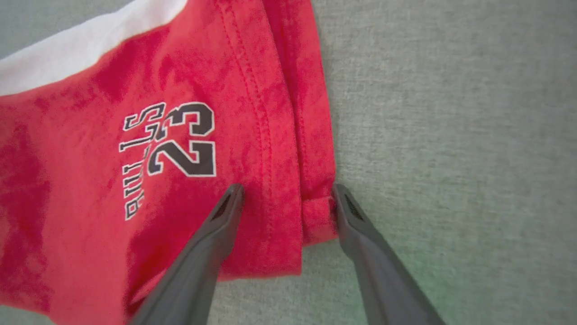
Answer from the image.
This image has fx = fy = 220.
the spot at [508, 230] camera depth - 0.08 metres.
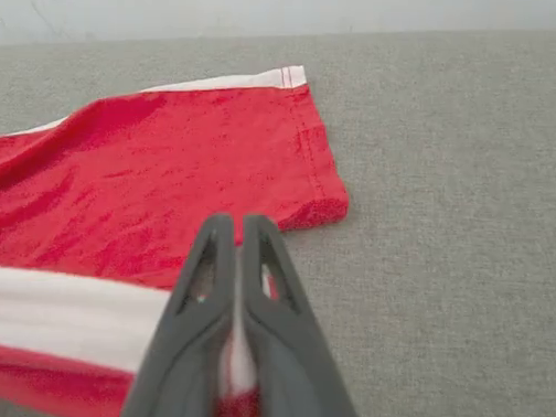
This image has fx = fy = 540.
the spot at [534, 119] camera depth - 0.34 metres.
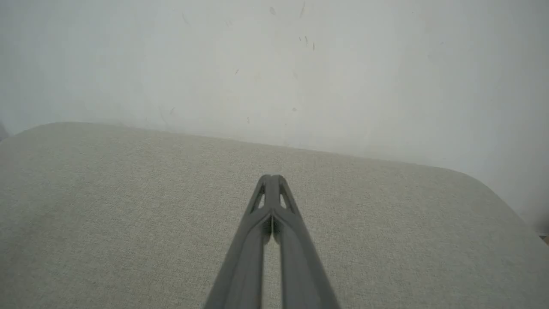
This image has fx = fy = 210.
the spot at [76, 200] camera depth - 0.28 metres.
